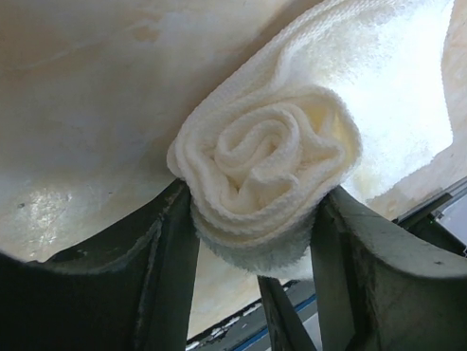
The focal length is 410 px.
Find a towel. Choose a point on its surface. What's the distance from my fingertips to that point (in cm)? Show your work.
Where the fingertips would meet: at (252, 176), depth ≈ 14.9 cm
Towel: at (324, 118), depth ≈ 13.0 cm
Forward = object depth − fingertip depth = 13.0 − 14.9 = -1.9 cm
Right of the fingertips ≈ 2.3 cm
Down from the fingertips ≈ -2.1 cm
Total distance = √(forward² + right² + down²) = √((-1.9)² + 2.3² + (-2.1)²) = 3.6 cm
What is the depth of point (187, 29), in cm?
10.7
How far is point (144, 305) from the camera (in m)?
0.070
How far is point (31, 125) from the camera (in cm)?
9.5
